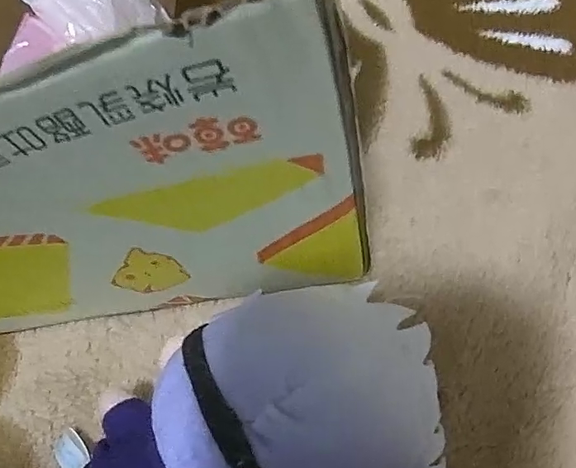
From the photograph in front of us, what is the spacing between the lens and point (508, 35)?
0.21 meters

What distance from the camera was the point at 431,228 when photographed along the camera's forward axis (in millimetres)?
169

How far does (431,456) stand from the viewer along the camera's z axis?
0.11 m

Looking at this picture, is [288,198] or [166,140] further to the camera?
[288,198]

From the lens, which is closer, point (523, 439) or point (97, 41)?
point (97, 41)

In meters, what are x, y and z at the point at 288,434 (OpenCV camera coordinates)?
(0.001, 0.042, 0.101)

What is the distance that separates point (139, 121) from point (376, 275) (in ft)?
0.32

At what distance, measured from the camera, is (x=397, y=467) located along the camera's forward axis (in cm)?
10.5

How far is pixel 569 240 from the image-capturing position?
156 millimetres

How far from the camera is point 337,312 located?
12.1 centimetres

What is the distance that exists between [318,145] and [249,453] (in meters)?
0.07

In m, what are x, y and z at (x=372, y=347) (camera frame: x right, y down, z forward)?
(0.020, 0.026, 0.115)

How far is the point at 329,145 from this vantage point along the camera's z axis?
0.342 ft

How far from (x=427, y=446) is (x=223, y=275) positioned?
7.7 cm

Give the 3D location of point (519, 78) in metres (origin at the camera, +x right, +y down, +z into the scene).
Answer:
(0.098, -0.070, 0.195)

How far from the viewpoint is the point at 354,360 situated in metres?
0.11

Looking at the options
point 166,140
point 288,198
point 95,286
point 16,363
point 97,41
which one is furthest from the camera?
point 16,363

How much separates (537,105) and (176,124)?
157 mm

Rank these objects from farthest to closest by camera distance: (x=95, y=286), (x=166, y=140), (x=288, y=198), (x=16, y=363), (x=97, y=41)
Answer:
(x=16, y=363) → (x=95, y=286) → (x=288, y=198) → (x=166, y=140) → (x=97, y=41)

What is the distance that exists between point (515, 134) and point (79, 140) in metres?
0.16

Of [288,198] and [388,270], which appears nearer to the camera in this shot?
[288,198]

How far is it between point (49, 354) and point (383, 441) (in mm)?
130

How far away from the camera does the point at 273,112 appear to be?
3.69 inches
